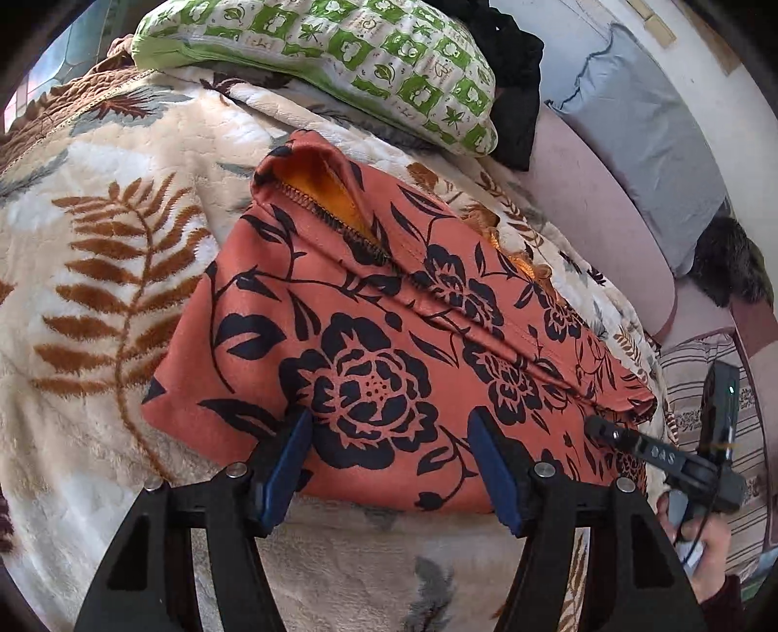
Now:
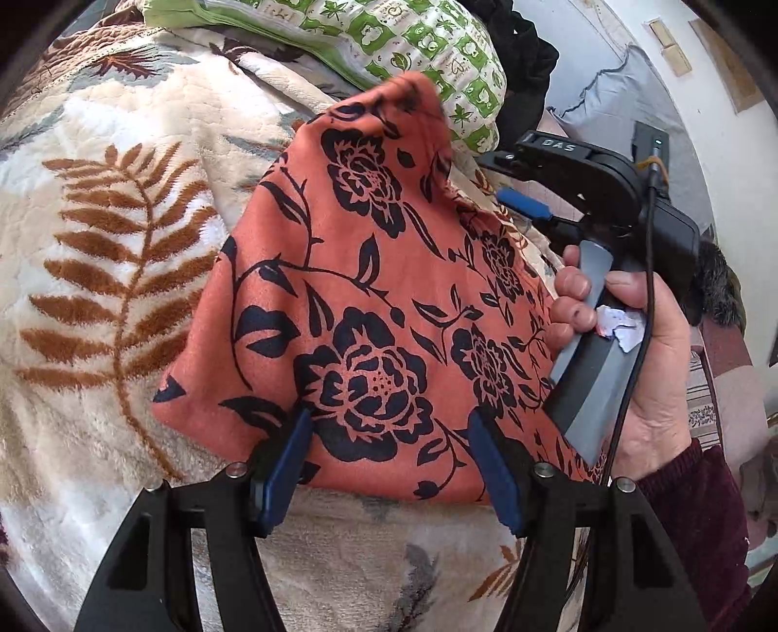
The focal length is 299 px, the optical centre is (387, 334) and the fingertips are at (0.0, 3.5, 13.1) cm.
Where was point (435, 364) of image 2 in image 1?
[440, 367]
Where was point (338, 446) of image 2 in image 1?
[331, 452]
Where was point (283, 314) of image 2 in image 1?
[263, 318]
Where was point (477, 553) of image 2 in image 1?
[499, 568]
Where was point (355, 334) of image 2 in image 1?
[345, 338]
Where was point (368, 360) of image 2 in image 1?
[360, 365]
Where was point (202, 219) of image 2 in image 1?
[196, 240]
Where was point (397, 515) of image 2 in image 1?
[403, 526]
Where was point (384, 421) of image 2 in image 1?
[381, 427]
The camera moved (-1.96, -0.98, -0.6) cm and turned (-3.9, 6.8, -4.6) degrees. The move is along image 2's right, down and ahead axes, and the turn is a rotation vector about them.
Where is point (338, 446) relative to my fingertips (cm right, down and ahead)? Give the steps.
Match in image 1: (331, 452)
Lens distortion: small
With the camera's turn undone = (331, 452) rotated by (3.9, -6.8, 4.6) degrees = (286, 426)
Parallax in x = 286 − 338 = -52 px
Pixels from centre = 286 − 387 = -101 px
Depth = (focal length × move right − pixels from centre × move ahead) / parallax = (299 × (-1.96) − (-101) × (-0.6)) / (-52) = (-586.04 − 60.6) / (-52) = -646.64 / (-52) = 12.4 cm
Right of the camera ≈ -2.2 cm
Down from the camera ≈ 4.9 cm
Offset = (right, down, depth) − fingertips = (-2.2, 4.9, 12.4) − (0.0, 3.5, 13.1) = (-2.2, 1.4, -0.7) cm
Between the fingers? maybe
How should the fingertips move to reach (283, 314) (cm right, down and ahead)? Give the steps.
Match in image 1: (263, 318)
Lens distortion: small
With the camera's turn undone = (263, 318) rotated by (3.9, -6.8, 4.6) degrees = (221, 284)
Parallax in x = 221 − 283 = -62 px
Pixels from centre = 221 − 387 = -166 px
Depth = (focal length × move right − pixels from centre × move ahead) / parallax = (299 × (-1.96) − (-166) × (-0.6)) / (-62) = (-586.04 − 99.6) / (-62) = -685.64 / (-62) = 11.1 cm
Right of the camera ≈ -4.1 cm
Down from the camera ≈ -0.8 cm
Offset = (right, down, depth) − fingertips = (-4.1, -0.8, 11.1) − (0.0, 3.5, 13.1) = (-4.1, -4.3, -2.0) cm
Between the fingers? no
